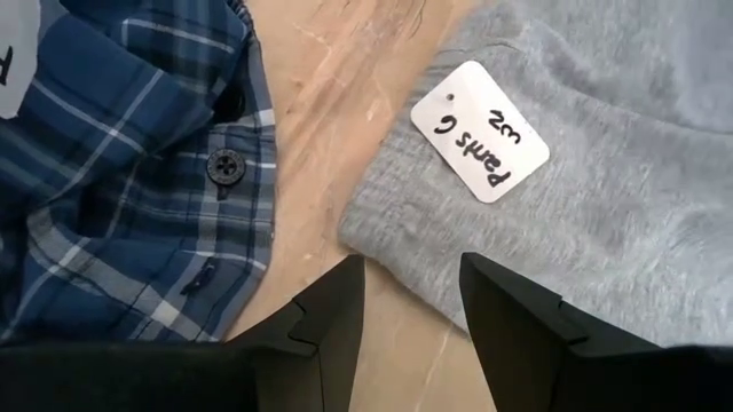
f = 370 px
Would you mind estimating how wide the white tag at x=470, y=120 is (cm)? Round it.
5 centimetres

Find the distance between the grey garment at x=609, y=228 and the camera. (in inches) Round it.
6 inches

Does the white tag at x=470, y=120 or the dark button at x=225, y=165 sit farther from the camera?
The white tag

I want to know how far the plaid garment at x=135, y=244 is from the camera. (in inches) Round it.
4 inches

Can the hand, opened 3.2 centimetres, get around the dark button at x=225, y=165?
Yes

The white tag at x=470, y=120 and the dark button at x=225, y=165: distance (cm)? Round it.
10 centimetres

